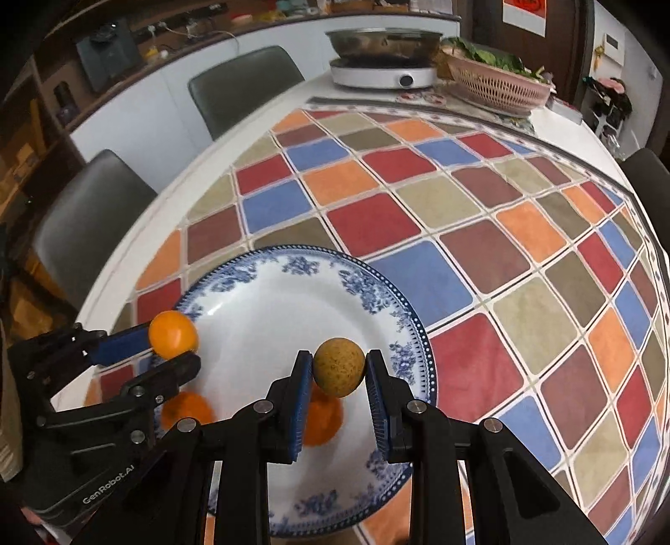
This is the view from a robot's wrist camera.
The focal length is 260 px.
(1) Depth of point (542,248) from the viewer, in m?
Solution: 0.192 metres or so.
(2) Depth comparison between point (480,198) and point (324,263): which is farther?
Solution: Point (480,198), by depth.
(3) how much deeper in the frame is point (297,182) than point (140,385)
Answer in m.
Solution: 0.178 metres, approximately.
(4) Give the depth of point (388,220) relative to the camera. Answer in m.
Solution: About 0.228 metres.
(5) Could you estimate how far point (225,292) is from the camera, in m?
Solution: The depth is 0.199 metres.
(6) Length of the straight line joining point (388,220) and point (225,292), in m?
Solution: 0.156 metres or so.
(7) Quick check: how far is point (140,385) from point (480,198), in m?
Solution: Estimated: 0.319 metres.
